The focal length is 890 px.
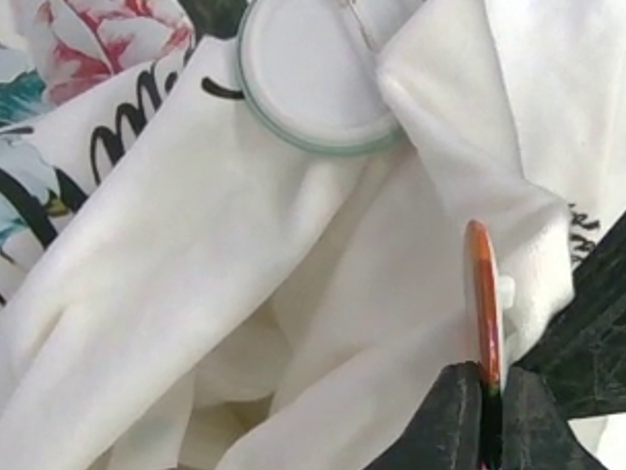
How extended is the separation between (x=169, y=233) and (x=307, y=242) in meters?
0.028

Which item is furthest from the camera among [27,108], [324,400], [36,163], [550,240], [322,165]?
[27,108]

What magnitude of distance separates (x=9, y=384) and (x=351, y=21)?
0.101 meters

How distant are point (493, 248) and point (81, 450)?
8.7 cm

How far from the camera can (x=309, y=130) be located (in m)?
0.185

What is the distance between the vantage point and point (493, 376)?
0.134 meters

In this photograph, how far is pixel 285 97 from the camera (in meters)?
0.187

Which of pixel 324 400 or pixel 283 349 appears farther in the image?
pixel 283 349

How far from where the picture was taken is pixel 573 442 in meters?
0.102

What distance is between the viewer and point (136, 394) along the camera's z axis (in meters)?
0.181

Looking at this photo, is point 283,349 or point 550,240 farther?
point 283,349

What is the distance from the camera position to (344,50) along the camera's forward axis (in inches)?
7.38

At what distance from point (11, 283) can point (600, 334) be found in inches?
5.30

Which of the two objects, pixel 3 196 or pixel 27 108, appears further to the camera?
pixel 27 108

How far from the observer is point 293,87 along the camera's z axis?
0.613 feet

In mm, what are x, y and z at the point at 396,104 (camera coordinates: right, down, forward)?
(16, -25, 173)

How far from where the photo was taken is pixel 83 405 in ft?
0.586

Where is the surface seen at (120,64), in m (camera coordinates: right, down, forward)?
(-0.052, -0.047, 0.268)

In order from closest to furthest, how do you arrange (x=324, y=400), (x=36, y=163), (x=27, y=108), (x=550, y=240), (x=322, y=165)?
(x=550, y=240) → (x=324, y=400) → (x=322, y=165) → (x=36, y=163) → (x=27, y=108)

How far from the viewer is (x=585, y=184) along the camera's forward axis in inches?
13.69

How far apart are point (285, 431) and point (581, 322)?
2.43 inches

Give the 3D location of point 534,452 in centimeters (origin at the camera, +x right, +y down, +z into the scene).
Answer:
(2.6, 2.5, 10.0)

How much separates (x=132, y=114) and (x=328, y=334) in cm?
7.1
